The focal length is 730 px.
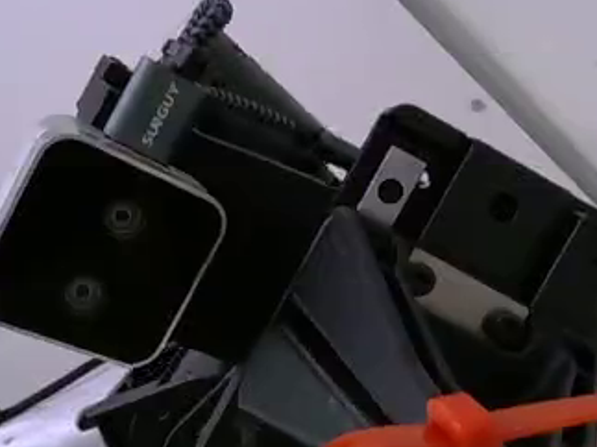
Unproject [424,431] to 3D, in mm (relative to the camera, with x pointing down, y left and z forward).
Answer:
(27, -16, 93)

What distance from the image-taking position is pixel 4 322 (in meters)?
0.143

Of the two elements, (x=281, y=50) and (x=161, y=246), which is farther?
(x=281, y=50)

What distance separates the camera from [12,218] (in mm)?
141

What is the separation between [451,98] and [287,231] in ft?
2.399

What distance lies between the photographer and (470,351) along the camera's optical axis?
14.3 centimetres

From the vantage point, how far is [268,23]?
0.845 m

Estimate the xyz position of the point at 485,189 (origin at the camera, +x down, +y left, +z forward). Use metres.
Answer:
(-0.008, -0.041, 0.160)

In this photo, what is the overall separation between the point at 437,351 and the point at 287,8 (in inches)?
30.68

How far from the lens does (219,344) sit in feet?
0.577

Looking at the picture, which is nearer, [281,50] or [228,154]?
[228,154]

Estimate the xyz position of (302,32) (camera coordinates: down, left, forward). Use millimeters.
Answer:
(-222, -5, 848)

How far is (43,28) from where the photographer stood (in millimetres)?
824

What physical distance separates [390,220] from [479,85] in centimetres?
74.5

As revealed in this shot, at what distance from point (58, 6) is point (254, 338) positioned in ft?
2.456

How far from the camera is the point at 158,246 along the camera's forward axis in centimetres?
15.1

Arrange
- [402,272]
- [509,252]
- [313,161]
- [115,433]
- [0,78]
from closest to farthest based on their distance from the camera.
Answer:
[402,272] → [509,252] → [313,161] → [115,433] → [0,78]

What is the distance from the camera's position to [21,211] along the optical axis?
0.141 m

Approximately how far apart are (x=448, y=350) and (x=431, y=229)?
3.0 cm

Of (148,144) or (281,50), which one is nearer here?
(148,144)

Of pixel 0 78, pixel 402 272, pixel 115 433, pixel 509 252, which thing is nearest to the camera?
pixel 402 272

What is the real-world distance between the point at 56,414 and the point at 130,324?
148 millimetres

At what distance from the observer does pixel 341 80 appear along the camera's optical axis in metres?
0.854
